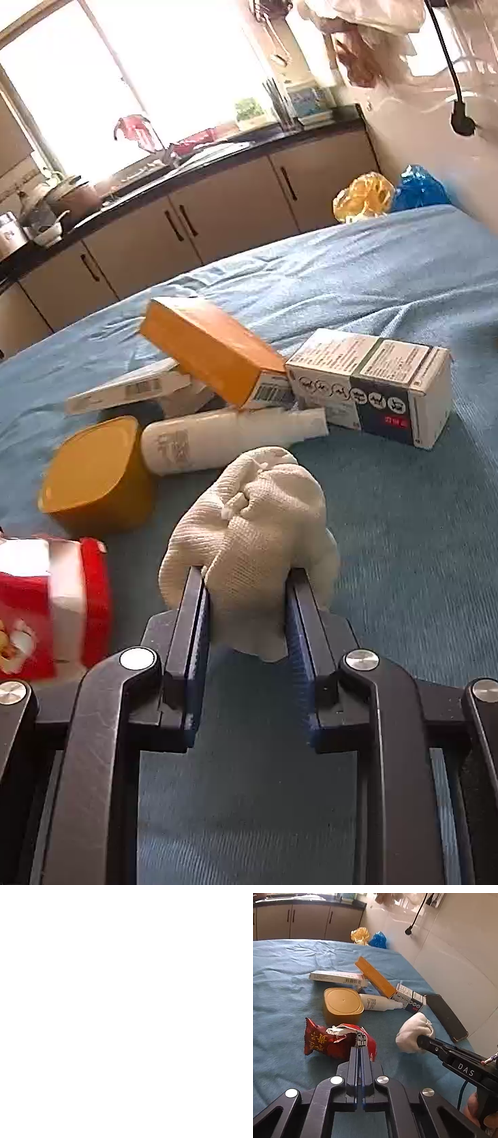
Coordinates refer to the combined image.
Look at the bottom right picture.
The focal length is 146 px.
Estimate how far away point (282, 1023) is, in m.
0.211
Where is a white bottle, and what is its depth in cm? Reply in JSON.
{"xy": [377, 1002], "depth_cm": 27.4}
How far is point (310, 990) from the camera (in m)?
0.283
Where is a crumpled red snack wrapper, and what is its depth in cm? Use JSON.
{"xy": [332, 1042], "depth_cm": 16.3}
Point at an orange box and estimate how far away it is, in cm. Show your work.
Position in the image: (376, 977)
Edges: (357, 960), (392, 995)
Size in the image = √((392 - 357)² + (995 - 960)²) = 49 px
Actual size ≈ 10.1 cm
Distance from the camera = focal length · actual size / size in the image = 146 · 10.1 / 49 = 30.1 cm
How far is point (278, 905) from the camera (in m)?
0.908
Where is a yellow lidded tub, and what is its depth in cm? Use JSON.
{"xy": [342, 1005], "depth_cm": 23.5}
